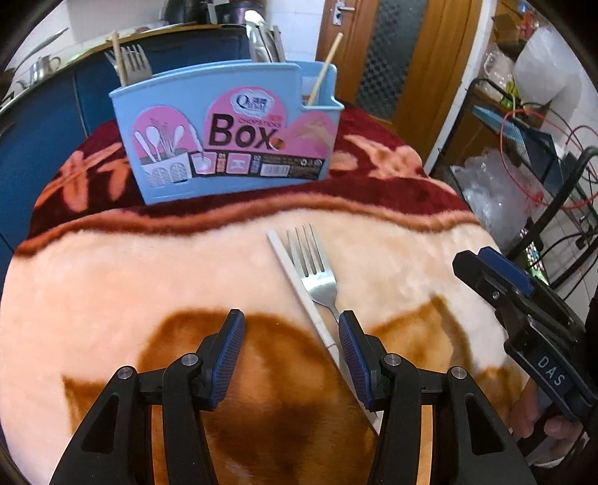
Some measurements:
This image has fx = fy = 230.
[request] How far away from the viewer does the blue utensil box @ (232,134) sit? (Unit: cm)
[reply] 15 cm.
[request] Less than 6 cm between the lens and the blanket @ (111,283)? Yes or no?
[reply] No.
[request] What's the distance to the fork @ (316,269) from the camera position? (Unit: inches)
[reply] 6 in.
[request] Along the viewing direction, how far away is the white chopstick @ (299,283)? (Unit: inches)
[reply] 6 in.
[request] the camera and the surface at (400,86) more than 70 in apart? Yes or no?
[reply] No.
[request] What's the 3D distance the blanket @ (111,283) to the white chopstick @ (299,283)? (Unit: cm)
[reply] 13 cm.
